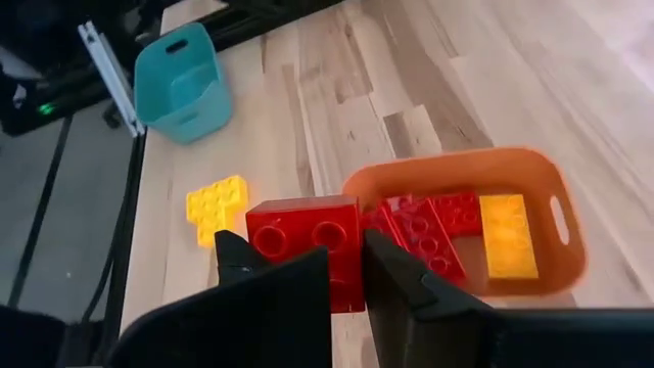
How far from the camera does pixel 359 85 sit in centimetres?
38.7

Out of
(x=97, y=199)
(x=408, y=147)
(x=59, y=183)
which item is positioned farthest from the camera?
(x=59, y=183)

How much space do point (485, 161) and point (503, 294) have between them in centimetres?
10.2

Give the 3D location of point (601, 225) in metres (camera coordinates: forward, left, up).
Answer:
(0.250, -0.204, -0.030)

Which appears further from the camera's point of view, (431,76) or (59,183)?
(59,183)

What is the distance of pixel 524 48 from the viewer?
0.342 m

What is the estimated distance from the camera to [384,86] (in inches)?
14.74

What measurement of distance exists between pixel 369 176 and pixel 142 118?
0.288 meters

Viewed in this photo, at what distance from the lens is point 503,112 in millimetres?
316

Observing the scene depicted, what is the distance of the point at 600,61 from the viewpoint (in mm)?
310

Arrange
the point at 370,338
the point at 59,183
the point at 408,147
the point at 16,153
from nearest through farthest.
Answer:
the point at 370,338 → the point at 408,147 → the point at 59,183 → the point at 16,153

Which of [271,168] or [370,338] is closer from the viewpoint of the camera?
[370,338]

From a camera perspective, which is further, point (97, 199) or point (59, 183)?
point (59, 183)

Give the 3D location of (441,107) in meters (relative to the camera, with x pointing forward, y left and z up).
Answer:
(0.339, -0.111, 0.079)

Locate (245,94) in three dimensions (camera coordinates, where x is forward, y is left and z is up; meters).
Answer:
(0.439, 0.116, 0.121)

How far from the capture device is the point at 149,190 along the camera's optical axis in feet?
1.348

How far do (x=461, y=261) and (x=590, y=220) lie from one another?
103mm

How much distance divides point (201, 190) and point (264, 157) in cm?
7.6

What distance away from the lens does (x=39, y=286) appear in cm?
150.2

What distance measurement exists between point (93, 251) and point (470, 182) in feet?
5.755

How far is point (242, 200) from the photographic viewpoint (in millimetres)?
346

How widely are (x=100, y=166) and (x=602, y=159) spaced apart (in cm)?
205.0

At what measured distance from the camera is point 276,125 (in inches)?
15.62
